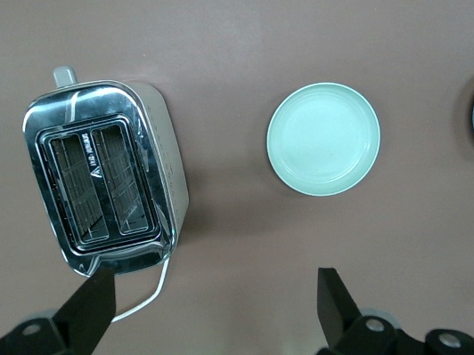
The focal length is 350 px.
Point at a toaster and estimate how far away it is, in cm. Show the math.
Location: (100, 139)
Endpoints: (85, 83), (135, 270)
Size in the image = √((135 - 85)² + (270 - 83)²) = 194 px
Actual size ≈ 24.3 cm
Depth = focal length · actual size / size in the image = 350 · 24.3 / 194 = 43.8 cm
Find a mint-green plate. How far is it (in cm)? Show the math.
Location: (323, 133)
Endpoints: (267, 139), (380, 139)
Size in the image = 380 - 267 = 113 px
Actual size ≈ 19.7 cm
Depth = focal length · actual size / size in the image = 350 · 19.7 / 113 = 61.0 cm
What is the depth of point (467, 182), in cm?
64.5
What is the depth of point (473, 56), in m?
0.607
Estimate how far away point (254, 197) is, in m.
0.630
